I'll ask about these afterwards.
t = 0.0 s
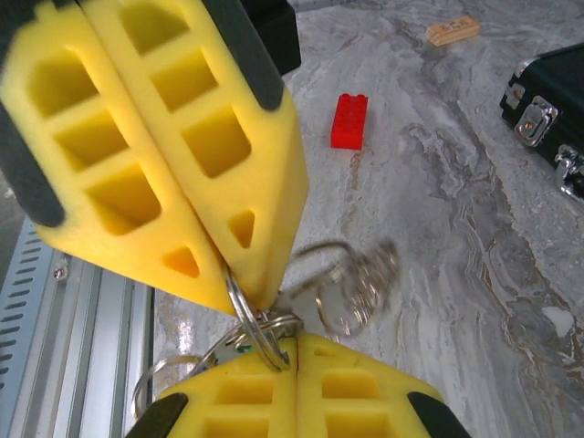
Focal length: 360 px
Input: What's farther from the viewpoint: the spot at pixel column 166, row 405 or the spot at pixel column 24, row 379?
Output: The spot at pixel column 24, row 379.
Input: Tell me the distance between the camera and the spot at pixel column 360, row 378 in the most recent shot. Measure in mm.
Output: 71mm.
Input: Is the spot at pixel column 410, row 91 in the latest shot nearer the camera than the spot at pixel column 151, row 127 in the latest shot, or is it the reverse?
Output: The spot at pixel column 151, row 127 in the latest shot.
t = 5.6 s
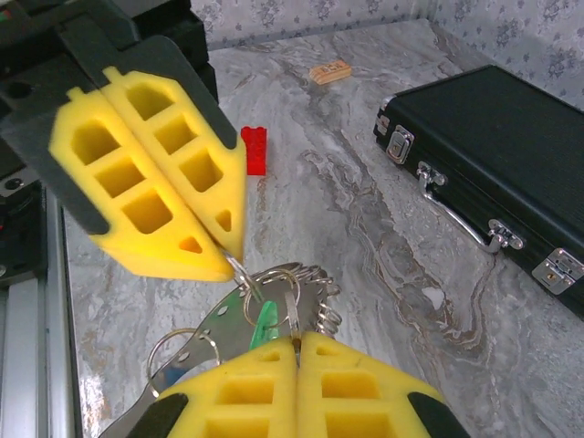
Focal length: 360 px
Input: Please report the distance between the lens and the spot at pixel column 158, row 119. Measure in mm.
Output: 103mm.
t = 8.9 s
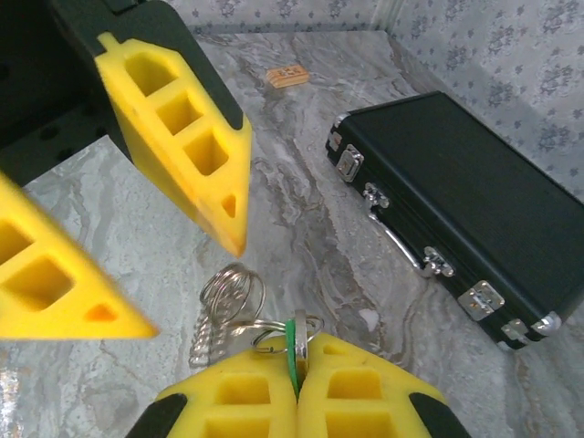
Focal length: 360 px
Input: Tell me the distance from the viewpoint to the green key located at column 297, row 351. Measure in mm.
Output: 77mm.
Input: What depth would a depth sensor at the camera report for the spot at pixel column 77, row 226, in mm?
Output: 327mm.
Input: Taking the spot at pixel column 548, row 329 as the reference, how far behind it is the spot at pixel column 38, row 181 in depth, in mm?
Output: 59mm.
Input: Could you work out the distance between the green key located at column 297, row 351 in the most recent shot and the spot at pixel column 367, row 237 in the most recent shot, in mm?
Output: 326mm.
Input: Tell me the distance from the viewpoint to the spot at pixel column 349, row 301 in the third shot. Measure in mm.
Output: 340mm.
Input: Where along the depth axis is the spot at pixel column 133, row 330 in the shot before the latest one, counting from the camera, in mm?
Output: 286mm.
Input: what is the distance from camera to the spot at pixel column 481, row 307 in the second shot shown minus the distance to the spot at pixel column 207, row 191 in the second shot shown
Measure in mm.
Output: 209mm.
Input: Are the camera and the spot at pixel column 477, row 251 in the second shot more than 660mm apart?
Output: No.
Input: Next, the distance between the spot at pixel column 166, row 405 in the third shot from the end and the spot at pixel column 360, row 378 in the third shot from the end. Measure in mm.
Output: 37mm.
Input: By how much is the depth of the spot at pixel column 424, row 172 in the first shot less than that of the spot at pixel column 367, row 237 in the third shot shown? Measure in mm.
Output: 53mm.
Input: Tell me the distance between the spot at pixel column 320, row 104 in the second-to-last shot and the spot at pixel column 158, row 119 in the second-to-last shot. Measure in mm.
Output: 435mm.
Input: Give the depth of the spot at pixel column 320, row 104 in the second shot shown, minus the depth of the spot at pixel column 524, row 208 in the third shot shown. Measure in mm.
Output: 133mm.
